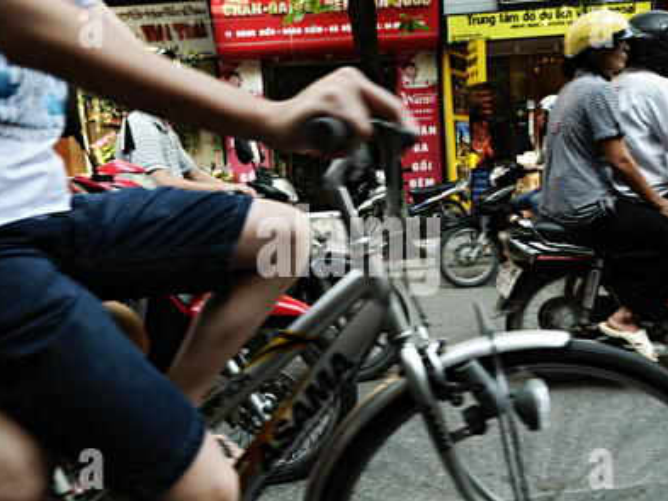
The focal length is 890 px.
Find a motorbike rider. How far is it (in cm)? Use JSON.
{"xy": [599, 165], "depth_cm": 359.6}
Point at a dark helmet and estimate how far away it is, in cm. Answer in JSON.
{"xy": [663, 45], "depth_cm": 362.3}
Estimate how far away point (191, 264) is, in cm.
210.8
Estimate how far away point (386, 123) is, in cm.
202.7
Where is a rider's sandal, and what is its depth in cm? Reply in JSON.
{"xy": [633, 340], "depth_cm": 356.3}
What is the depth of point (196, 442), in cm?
195.4
